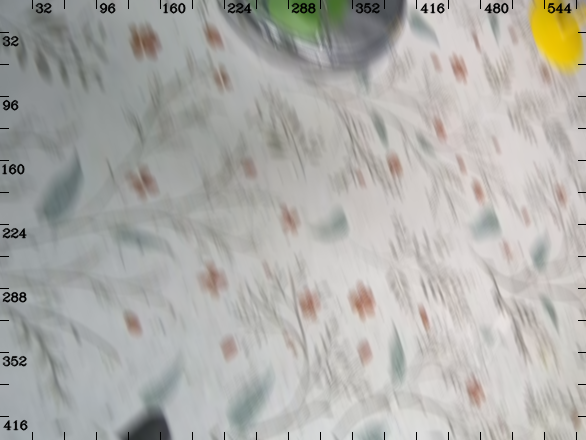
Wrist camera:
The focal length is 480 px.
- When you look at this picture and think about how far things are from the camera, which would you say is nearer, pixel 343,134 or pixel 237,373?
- I'd say pixel 237,373.
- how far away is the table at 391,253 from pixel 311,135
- Somewhere around 9.4 cm.
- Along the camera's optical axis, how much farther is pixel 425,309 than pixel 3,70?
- 5.1 cm.
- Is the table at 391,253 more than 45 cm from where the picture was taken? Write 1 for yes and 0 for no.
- 0
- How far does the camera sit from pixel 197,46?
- I'd estimate 31.3 cm.
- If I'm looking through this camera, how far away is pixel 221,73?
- It's about 31.5 cm away.
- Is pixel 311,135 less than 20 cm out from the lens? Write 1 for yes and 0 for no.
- 0
